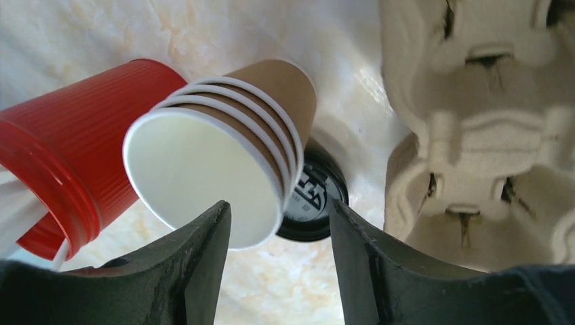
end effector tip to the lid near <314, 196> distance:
12.5 cm
